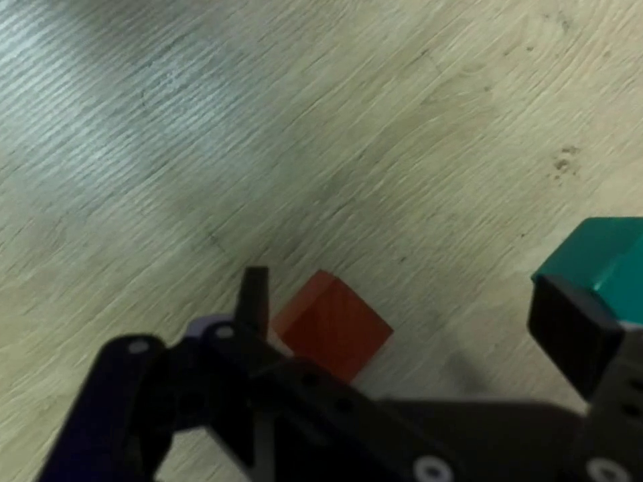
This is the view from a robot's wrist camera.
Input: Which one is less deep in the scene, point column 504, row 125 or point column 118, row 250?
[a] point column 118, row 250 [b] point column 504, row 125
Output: [a] point column 118, row 250
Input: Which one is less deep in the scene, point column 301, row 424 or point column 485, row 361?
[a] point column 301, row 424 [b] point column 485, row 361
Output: [a] point column 301, row 424
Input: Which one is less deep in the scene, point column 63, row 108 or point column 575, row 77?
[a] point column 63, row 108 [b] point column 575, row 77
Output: [a] point column 63, row 108
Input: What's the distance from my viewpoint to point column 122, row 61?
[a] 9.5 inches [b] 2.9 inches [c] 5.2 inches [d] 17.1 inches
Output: [a] 9.5 inches
